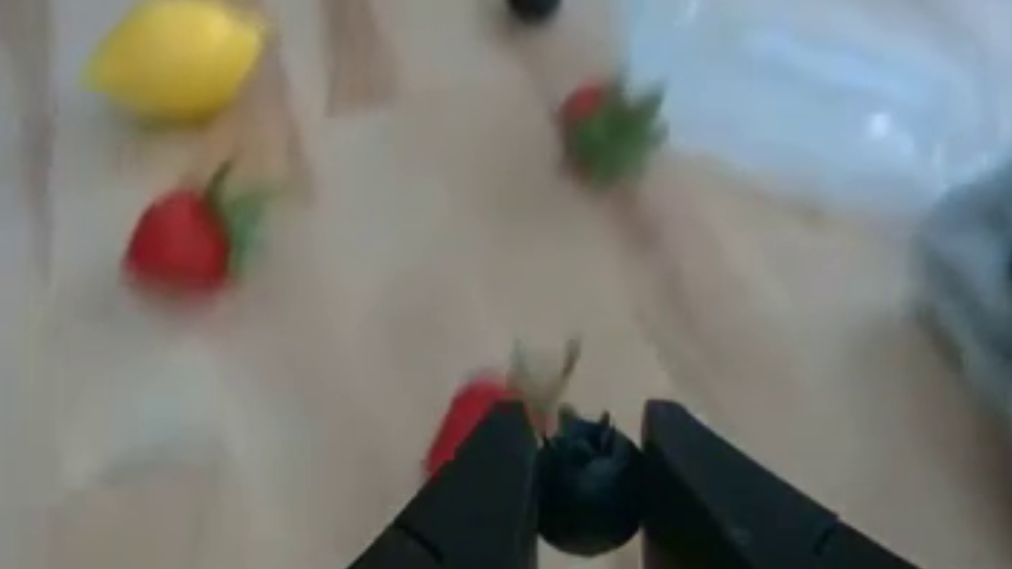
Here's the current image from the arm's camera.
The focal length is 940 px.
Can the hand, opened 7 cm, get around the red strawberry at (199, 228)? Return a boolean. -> true
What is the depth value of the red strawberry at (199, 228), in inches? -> 10.8
